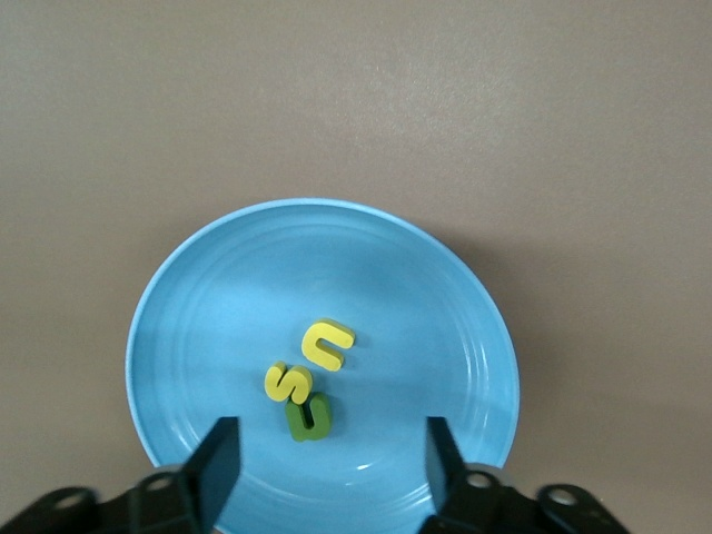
Please tell me the depth of the blue plate @ (200, 289) as seen from the camera. Roughly is fine.
Estimated at 22 centimeters.

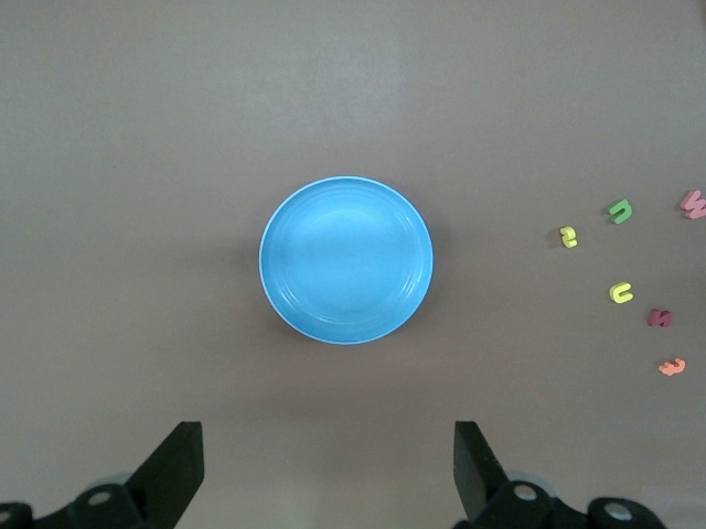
Please tell me the depth of the blue plate @ (346, 260) as seen from the camera. Roughly is fine.
Estimated at 50 centimeters.

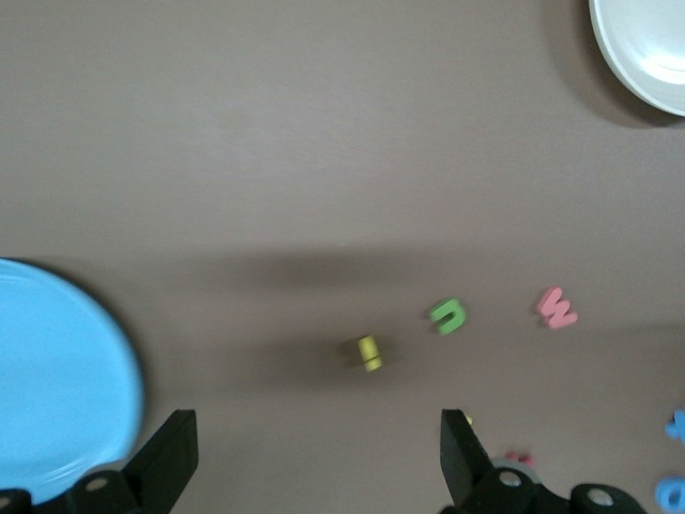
Please tell me the depth of the point at (223, 274) as seen from the camera. Roughly is fine.
Estimated at 31 centimeters.

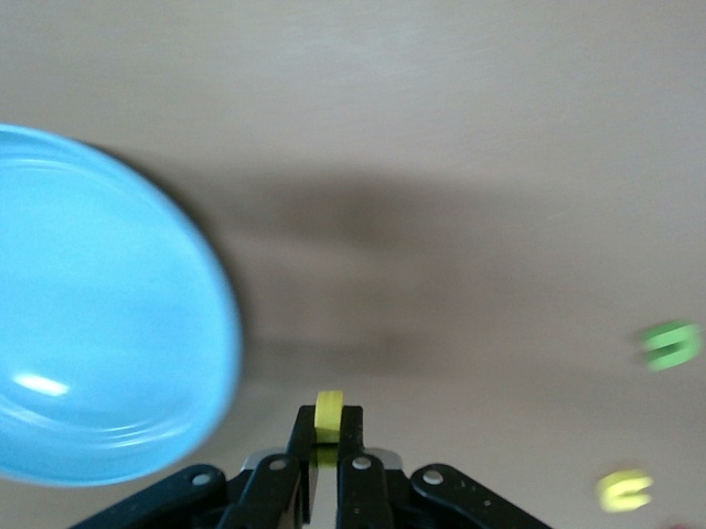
Please tell me the depth of the small yellow letter @ (328, 410) as seen from the camera. Roughly is fine.
Estimated at 15 centimeters.

